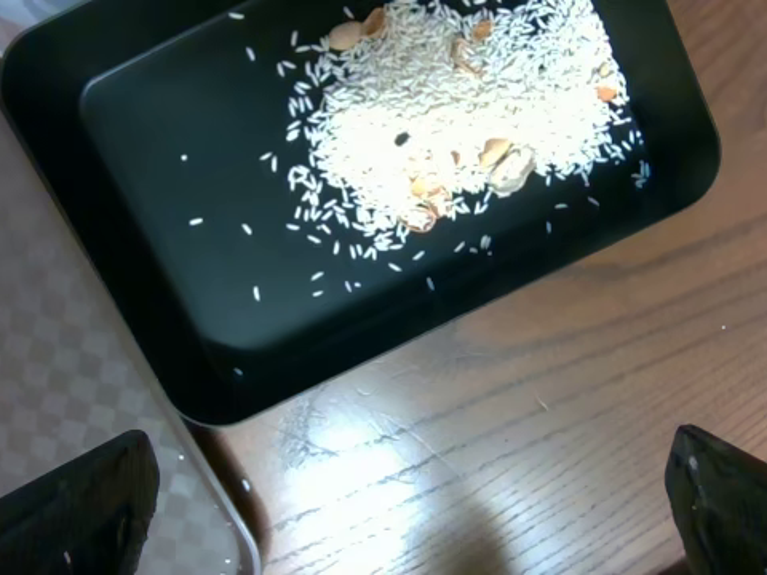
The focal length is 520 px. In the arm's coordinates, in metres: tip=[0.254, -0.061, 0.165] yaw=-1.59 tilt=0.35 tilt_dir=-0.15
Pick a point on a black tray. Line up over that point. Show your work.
Black tray: at (182, 288)
Spot straight below the gripper: (387, 327)
Gap right in the image ≈ -0.104 m
Gap up in the image ≈ 0.020 m
Image right, in the arm's axes = (cos(yaw), sin(yaw)) = (cos(-1.59), sin(-1.59)) = (-0.019, -1.000)
Image up, in the arm's axes = (-sin(yaw), cos(yaw)) = (1.000, -0.019)
Move = gap right × image right + gap up × image up = -0.104 × (-0.019, -1.000) + 0.020 × (1.000, -0.019) = (0.022, 0.104) m
Goal = tip + move = (0.254, -0.061) + (0.022, 0.104) = (0.276, 0.043) m
Distance to move = √(0.022² + 0.104²) = 0.106 m
Lined up before the move (within 0.02 m)? 0.106 ≥ 0.02, so no
